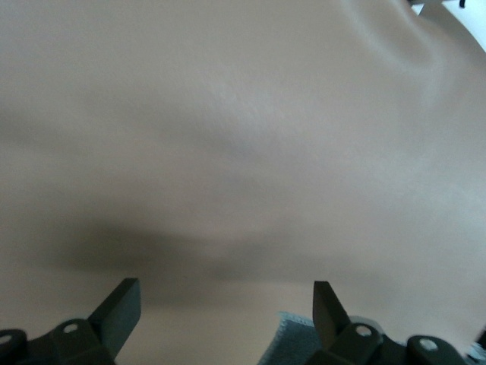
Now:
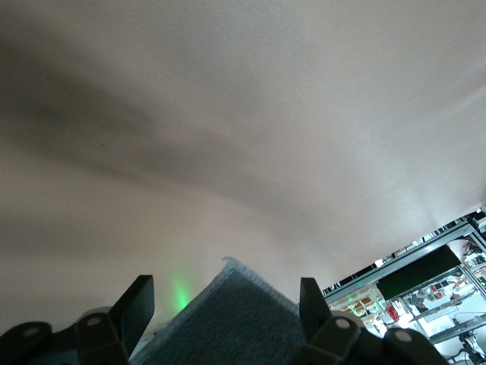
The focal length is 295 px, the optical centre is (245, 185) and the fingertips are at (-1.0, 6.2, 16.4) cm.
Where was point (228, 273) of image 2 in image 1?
[284, 325]
